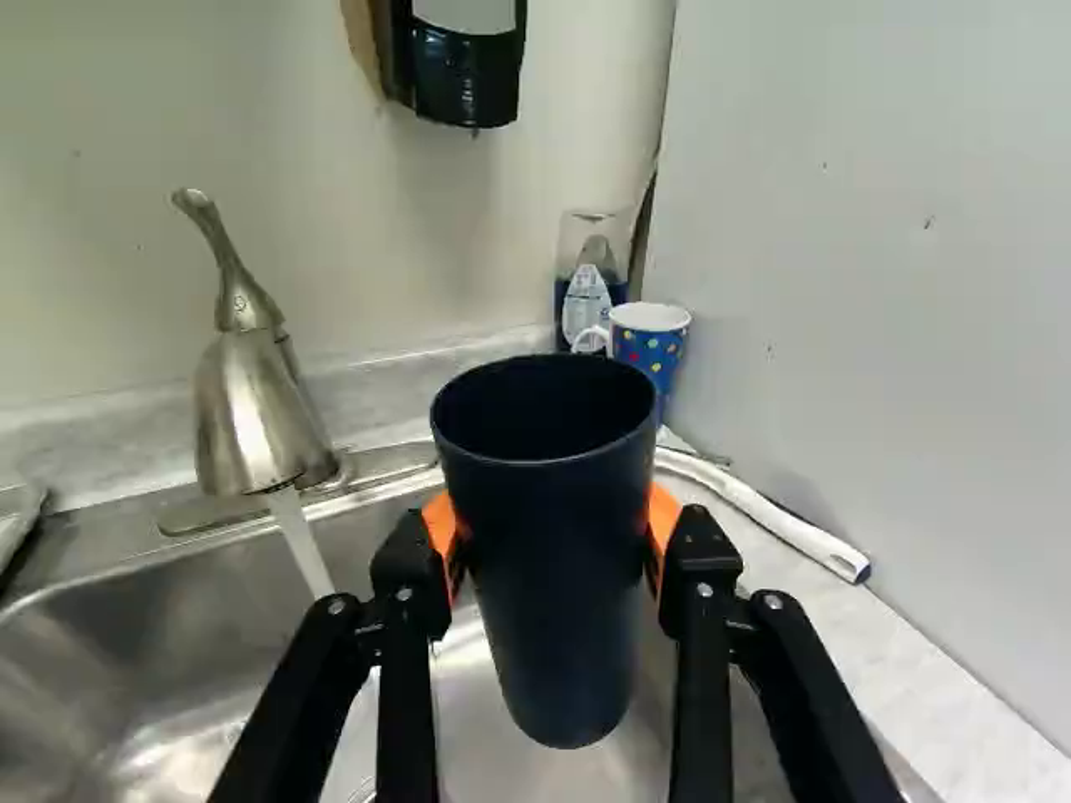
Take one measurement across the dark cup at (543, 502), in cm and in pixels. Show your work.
Actual size ≈ 17.9 cm
Edge pixels: (543, 355), (543, 743)
Size in the image = 743 - 355 = 388 px
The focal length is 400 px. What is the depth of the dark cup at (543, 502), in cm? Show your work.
Depth = focal length * actual size / size in the image = 400 * 17.9 / 388 = 18.5 cm
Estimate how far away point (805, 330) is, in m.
0.329
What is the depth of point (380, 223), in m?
0.421
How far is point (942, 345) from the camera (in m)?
0.248
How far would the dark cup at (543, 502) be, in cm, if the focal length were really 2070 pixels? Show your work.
Depth = focal length * actual size / size in the image = 2070 * 17.9 / 388 = 95.5 cm
